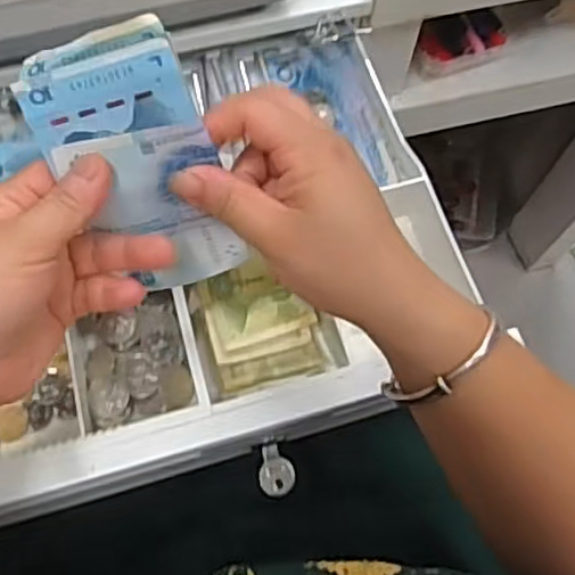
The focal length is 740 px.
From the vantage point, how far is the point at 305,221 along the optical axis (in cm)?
31.7

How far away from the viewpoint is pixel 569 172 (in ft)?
3.234

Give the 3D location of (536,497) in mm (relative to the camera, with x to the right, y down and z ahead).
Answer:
(108, 87, 358)

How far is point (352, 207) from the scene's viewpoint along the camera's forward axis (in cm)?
31.9

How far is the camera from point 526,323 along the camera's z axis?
1221 mm

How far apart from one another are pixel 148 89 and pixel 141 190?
5.7cm

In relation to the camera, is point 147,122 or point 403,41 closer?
point 147,122

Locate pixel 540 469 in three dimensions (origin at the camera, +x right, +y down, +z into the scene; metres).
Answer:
(0.110, 0.076, 0.357)

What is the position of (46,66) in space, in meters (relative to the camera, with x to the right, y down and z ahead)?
(-0.101, -0.092, 0.294)

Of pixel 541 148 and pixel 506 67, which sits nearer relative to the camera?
pixel 506 67

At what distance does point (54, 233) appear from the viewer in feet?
0.988

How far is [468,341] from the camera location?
337 millimetres

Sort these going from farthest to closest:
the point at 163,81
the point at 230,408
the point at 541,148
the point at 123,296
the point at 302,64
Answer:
the point at 541,148 → the point at 302,64 → the point at 230,408 → the point at 123,296 → the point at 163,81

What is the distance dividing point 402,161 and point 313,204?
21.0 centimetres

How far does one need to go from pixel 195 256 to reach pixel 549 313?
944mm

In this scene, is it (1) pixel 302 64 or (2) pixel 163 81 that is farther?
(1) pixel 302 64

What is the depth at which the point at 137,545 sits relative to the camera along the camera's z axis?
599 millimetres

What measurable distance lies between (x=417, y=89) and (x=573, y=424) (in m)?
0.373

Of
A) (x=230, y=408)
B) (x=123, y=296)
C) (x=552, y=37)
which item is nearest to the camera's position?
(x=123, y=296)

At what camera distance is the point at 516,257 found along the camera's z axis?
1196 millimetres

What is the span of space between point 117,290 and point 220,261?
0.065m

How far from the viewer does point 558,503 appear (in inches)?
13.99

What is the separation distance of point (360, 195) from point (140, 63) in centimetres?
11.0
